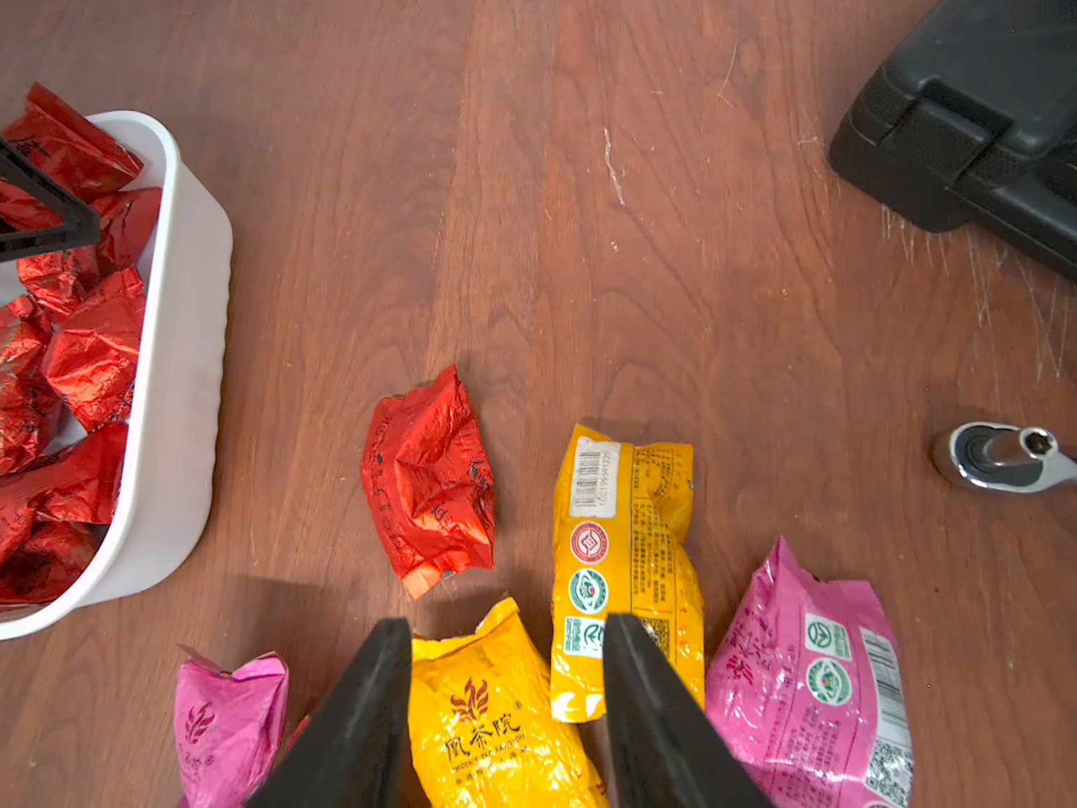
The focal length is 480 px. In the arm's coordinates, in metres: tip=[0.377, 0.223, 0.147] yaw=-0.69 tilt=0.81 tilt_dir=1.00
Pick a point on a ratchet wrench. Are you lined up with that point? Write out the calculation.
Ratchet wrench: at (1031, 459)
Going straight down, the gripper lands at: (547, 605)
Gap right in the picture ≈ 0.181 m
Gap up in the picture ≈ 0.049 m
Picture right, in the arm's axes = (cos(yaw), sin(yaw)) = (cos(-0.69), sin(-0.69)) = (0.771, -0.637)
Picture up, in the arm's axes = (-sin(yaw), cos(yaw)) = (0.637, 0.771)
Move = gap right × picture right + gap up × picture up = 0.181 × (0.771, -0.637) + 0.049 × (0.637, 0.771) = (0.171, -0.078) m
New position = tip + move = (0.377, 0.223) + (0.171, -0.078) = (0.548, 0.145) m
Length of the move = √(0.171² + (-0.078)²) = 0.188 m
Lined up (within 0.02 m)? 0.188 ≥ 0.02, so no
